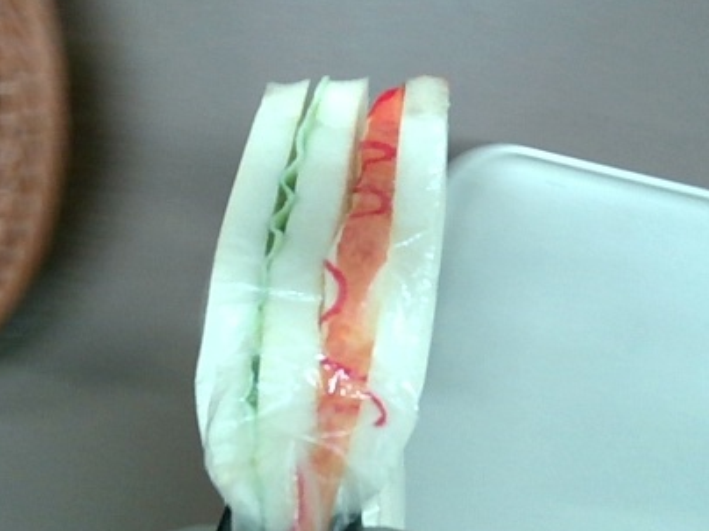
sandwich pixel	<325, 305>
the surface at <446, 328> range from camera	0.316 meters
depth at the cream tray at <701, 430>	0.323 meters
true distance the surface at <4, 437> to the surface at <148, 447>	0.076 meters
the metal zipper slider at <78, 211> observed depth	not in the image
